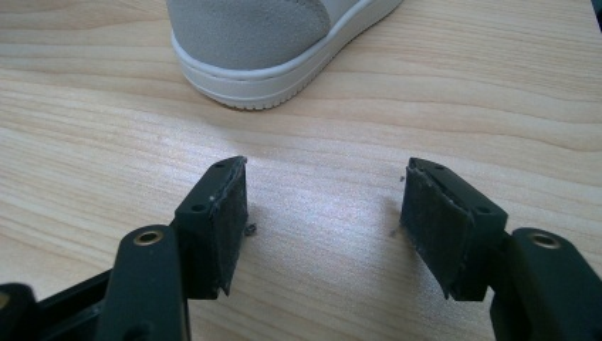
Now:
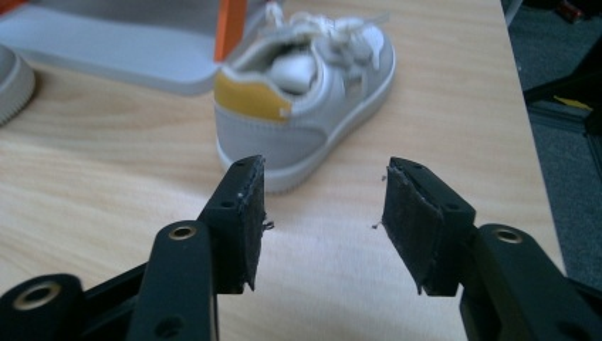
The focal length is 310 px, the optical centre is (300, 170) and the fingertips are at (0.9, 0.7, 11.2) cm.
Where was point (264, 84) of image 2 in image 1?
out of view
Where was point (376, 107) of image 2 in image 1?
[394, 4]
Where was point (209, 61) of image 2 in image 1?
out of view
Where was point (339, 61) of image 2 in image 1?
out of view
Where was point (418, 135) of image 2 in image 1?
[449, 41]
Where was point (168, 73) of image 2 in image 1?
out of view
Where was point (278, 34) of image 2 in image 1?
out of view
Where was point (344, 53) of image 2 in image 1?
out of view
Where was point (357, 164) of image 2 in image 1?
[368, 74]
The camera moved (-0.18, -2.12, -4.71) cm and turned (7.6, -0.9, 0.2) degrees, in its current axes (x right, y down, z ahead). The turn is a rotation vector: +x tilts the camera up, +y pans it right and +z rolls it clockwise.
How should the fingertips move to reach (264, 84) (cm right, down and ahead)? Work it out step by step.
Same point in image 1: out of view, so can't triangulate
Depth ≈ 14.7 cm
Right of the camera = (x - centre x) × depth / focal length = (264 - 300) × 14.7 / 310 = -1.7 cm
Down from the camera = (y - centre y) × depth / focal length = (84 - 170) × 14.7 / 310 = -4.1 cm
Offset = (right, down, depth) - fingertips = (-1.7, -4.1, 14.7) - (0.9, 0.7, 11.2) = (-2.6, -4.8, 3.5) cm
Between the fingers? no
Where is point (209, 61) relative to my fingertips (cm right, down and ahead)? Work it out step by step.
Same point in image 1: out of view, so can't triangulate
Depth ≈ 24.2 cm
Right of the camera = (x - centre x) × depth / focal length = (209 - 300) × 24.2 / 310 = -7.1 cm
Down from the camera = (y - centre y) × depth / focal length = (61 - 170) × 24.2 / 310 = -8.5 cm
Offset = (right, down, depth) - fingertips = (-7.1, -8.5, 24.2) - (0.9, 0.7, 11.2) = (-8.0, -9.2, 13.0) cm
Between the fingers? no
